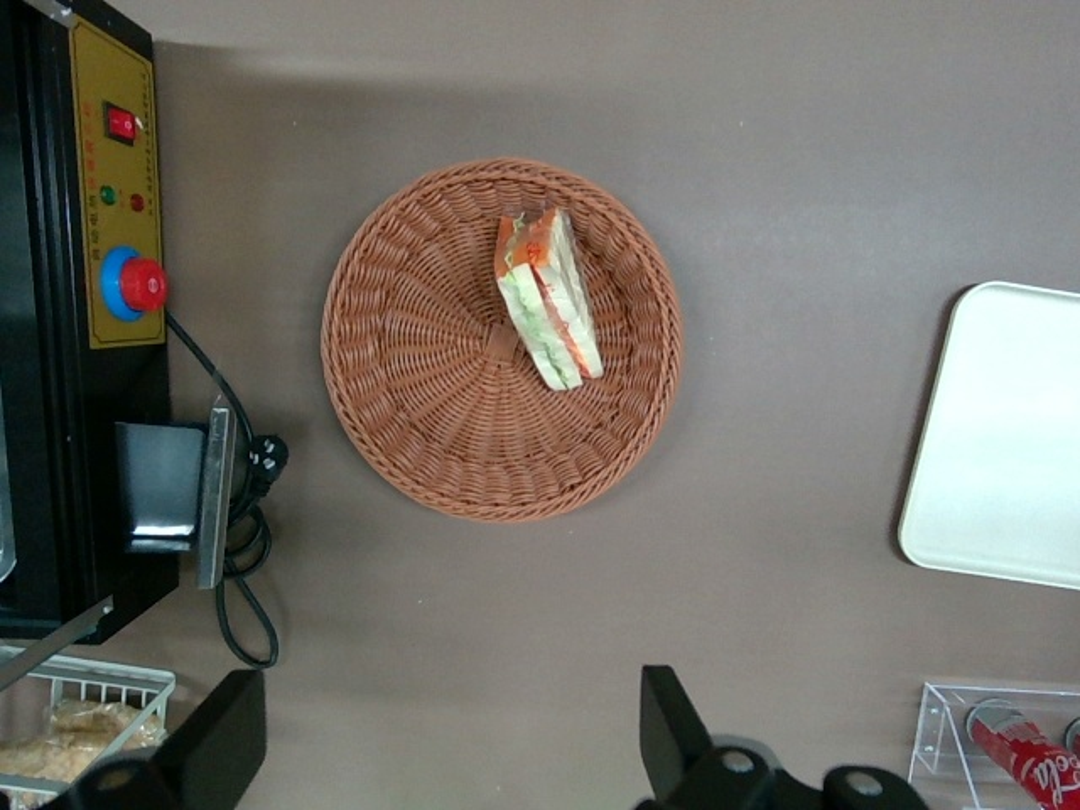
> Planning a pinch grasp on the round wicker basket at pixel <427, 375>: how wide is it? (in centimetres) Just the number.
29
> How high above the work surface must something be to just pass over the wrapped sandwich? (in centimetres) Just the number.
13
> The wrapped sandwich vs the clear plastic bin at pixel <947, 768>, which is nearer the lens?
wrapped sandwich
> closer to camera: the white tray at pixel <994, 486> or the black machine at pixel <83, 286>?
black machine
